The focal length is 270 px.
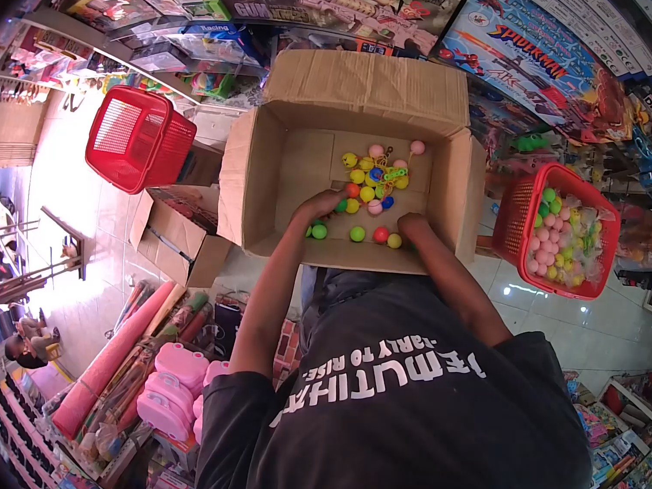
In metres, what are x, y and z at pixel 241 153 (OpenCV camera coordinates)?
(-0.160, -0.170, 0.462)

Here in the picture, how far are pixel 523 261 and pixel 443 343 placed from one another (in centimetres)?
37.0

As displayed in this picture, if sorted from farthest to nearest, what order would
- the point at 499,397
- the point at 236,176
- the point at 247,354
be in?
the point at 236,176 > the point at 247,354 > the point at 499,397

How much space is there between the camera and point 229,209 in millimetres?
514

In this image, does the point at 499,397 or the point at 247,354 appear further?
the point at 247,354

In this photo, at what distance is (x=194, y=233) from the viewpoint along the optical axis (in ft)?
3.402

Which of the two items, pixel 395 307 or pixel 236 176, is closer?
pixel 395 307

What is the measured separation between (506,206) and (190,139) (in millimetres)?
963

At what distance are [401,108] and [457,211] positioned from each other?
8.73 inches

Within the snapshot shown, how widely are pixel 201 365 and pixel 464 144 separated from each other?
115.2 centimetres

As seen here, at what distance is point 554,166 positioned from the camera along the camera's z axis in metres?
0.414

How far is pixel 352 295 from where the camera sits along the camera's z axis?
0.429 meters

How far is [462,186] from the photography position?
0.445 m

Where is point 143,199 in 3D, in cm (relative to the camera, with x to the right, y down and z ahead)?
(-86.6, -20.9, 102.7)

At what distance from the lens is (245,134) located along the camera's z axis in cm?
45.1

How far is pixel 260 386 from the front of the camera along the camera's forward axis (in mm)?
274

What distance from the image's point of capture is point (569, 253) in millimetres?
490

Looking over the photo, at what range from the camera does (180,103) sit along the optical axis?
1235 millimetres

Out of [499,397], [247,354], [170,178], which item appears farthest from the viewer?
[170,178]

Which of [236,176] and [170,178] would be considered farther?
[170,178]

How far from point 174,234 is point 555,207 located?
4.578ft

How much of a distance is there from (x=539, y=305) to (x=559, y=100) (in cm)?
163.3

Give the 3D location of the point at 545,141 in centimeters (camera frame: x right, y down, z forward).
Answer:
(68.1, -33.6, 57.9)
